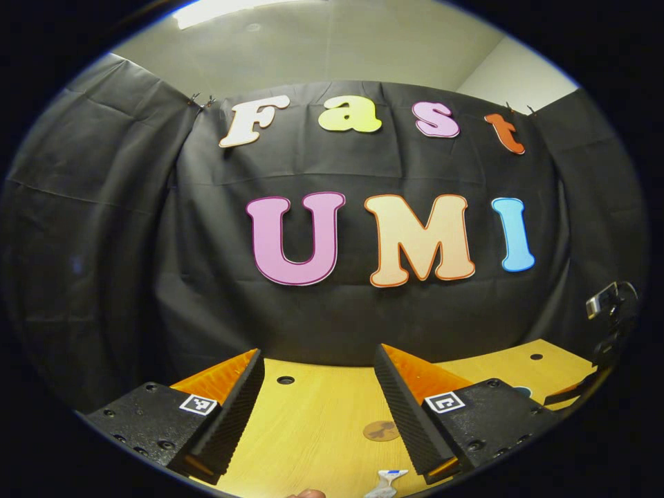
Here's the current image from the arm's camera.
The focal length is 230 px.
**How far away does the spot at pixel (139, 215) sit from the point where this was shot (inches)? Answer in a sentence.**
The spot at pixel (139, 215) lies at roughly 21.2 inches from the camera.

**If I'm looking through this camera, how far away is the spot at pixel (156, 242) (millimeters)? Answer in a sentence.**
Seen from the camera, the spot at pixel (156, 242) lies at a depth of 626 millimeters.

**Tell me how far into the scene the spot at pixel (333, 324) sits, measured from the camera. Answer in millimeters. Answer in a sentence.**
The spot at pixel (333, 324) lies at roughly 589 millimeters from the camera.

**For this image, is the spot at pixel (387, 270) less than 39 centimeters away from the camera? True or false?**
False.

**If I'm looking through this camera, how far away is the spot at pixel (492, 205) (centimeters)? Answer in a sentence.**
From the viewpoint of this photo, the spot at pixel (492, 205) is 56.2 centimeters away.

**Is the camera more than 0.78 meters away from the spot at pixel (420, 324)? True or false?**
False.

